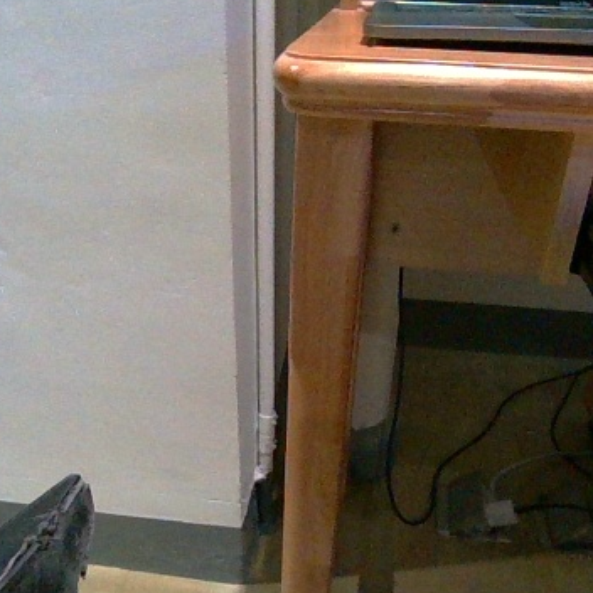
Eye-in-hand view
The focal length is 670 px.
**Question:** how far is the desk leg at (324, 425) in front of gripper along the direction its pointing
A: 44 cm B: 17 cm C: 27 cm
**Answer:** C

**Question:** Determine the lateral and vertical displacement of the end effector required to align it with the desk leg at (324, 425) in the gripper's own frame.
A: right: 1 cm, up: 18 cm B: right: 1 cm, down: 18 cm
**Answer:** B

